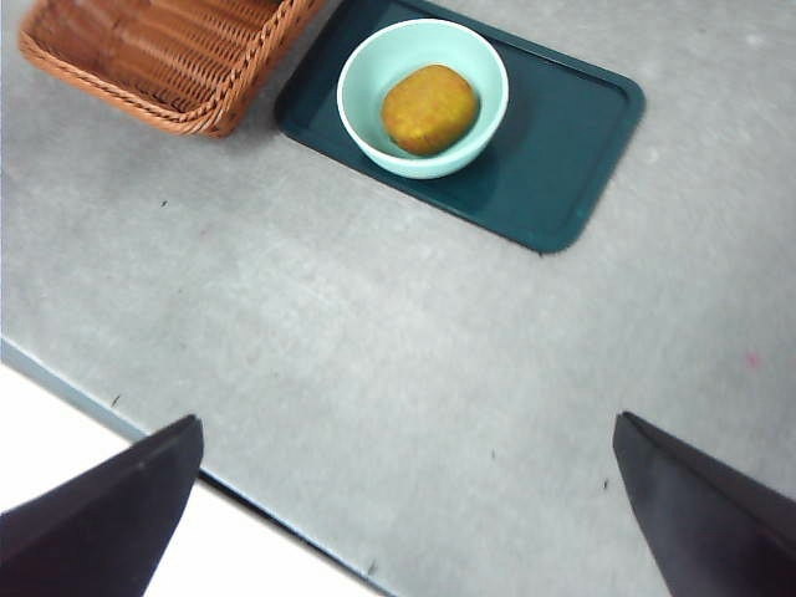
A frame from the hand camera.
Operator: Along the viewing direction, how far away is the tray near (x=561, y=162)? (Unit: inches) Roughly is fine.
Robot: Looks like 17 inches.
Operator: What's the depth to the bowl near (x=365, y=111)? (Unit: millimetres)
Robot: Depth: 423 millimetres.
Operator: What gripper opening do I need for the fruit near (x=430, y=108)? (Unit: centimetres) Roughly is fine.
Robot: The fruit near (x=430, y=108): about 7 centimetres.
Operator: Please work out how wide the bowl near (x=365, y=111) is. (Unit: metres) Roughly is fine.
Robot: Maybe 0.12 metres.
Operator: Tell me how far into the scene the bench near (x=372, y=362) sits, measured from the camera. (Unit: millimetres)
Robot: Estimated at 404 millimetres.
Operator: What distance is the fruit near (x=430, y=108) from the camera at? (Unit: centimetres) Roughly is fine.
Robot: 40 centimetres from the camera.
